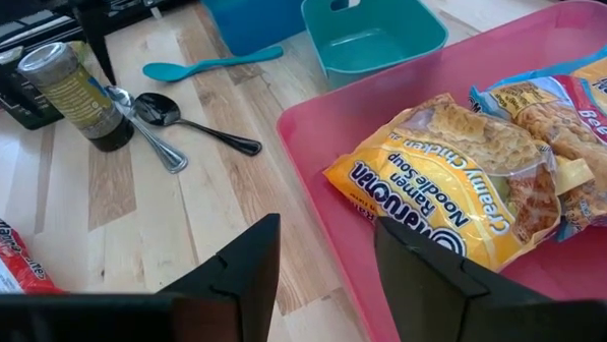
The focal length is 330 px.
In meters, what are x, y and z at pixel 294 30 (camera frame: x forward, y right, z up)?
(0.422, -0.012, 0.180)

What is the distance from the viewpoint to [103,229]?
0.289m

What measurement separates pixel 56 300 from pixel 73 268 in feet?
0.966

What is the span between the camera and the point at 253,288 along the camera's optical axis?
0.230ft

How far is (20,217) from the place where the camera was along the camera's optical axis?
31.7 cm

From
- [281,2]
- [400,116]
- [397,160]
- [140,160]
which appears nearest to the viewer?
[397,160]

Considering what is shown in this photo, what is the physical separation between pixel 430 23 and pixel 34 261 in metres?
0.391

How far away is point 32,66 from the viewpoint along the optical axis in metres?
0.279

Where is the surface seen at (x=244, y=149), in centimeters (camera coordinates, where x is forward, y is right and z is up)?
(31.3, -5.6, 2.1)

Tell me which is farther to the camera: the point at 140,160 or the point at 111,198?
the point at 140,160

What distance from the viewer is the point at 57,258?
0.278 m

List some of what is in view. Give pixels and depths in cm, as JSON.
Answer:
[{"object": "jar", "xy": [79, 95], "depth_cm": 30.7}, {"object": "pink tray", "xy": [318, 181], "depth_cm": 27.1}, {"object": "teal spoon", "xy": [211, 62], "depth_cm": 41.1}, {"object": "teal tub", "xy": [373, 39], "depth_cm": 38.1}]

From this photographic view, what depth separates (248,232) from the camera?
90mm

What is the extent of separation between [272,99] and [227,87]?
6.7cm

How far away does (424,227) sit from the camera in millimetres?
194

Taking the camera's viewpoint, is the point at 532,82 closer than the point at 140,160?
Yes

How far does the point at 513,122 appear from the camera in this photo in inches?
8.55

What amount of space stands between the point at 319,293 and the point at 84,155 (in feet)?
0.995
